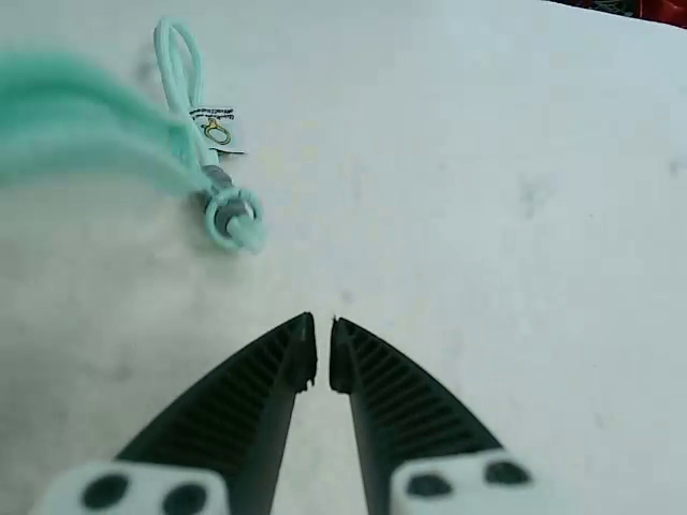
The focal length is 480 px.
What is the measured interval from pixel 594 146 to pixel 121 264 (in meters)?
0.29

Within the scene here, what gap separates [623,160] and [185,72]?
0.28 metres

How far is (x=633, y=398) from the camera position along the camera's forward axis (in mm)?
225

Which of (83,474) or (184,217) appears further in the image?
(184,217)

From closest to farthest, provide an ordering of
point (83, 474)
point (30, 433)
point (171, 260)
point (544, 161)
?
point (83, 474) < point (30, 433) < point (171, 260) < point (544, 161)

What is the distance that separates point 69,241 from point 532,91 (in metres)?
0.30

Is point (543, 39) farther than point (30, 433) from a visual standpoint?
Yes

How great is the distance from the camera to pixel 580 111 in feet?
1.11

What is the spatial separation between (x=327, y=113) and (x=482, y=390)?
17.9 centimetres

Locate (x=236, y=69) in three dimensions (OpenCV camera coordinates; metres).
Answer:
(-0.072, -0.115, 0.295)

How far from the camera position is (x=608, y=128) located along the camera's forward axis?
33.6 cm

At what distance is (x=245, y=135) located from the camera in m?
0.27

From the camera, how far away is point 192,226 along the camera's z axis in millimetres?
229

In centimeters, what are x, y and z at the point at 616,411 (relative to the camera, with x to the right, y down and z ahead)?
(11.8, 6.9, 21.9)

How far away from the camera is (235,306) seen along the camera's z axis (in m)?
0.21

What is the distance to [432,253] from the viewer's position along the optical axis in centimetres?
24.8

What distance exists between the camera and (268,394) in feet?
0.34

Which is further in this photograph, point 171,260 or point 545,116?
point 545,116

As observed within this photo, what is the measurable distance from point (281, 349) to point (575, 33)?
1.305 feet

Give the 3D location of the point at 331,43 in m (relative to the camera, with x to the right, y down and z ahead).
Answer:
(-0.016, -0.145, 0.327)

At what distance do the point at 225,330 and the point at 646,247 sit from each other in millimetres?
238

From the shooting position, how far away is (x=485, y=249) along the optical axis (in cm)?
25.6

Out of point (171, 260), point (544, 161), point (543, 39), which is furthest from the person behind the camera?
point (543, 39)
